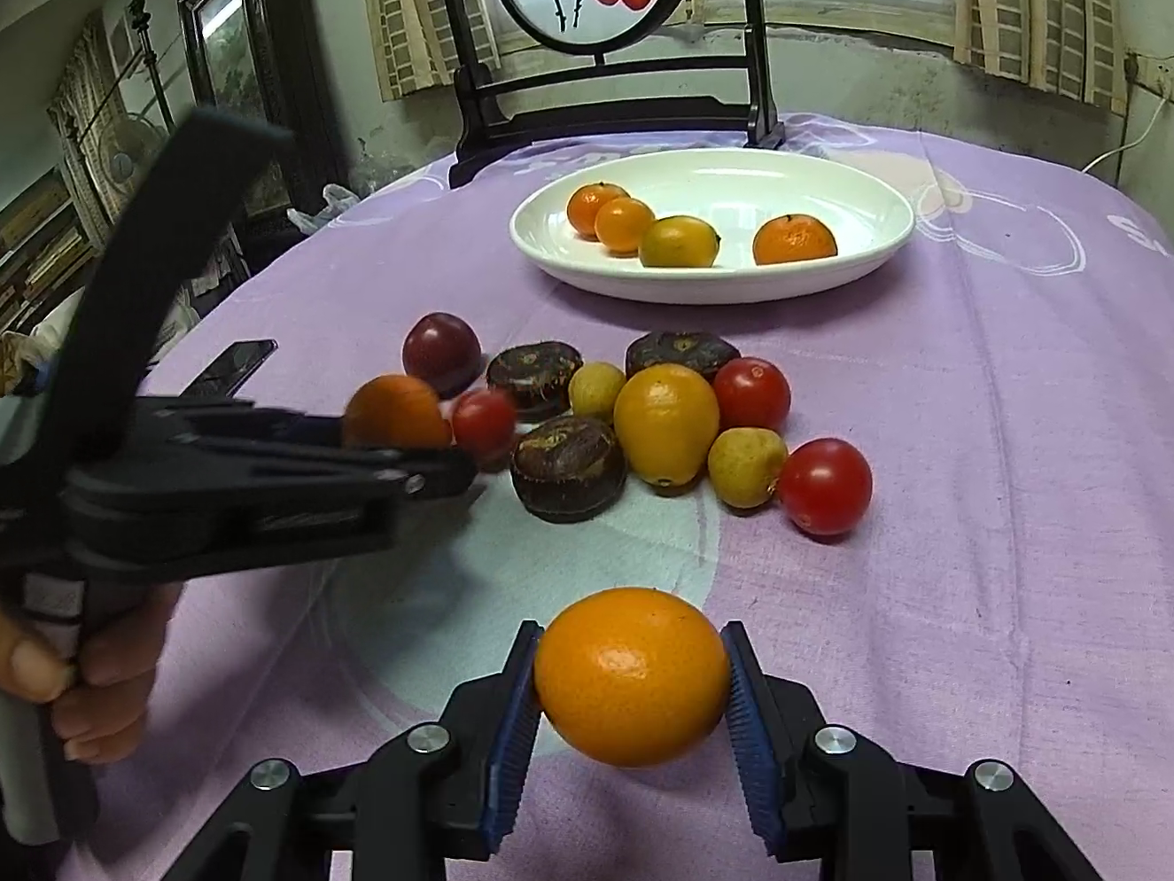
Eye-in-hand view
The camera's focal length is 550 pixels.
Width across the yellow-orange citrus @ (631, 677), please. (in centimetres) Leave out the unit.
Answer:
3.6
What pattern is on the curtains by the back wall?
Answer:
Rows of small rectangles
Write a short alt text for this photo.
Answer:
A gripper holds an orange fruit above a purple cloth with more produce and a white dish on it.
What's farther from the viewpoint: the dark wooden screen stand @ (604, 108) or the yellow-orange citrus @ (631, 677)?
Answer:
dark wooden screen stand
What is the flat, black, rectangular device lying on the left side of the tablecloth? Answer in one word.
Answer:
Phone
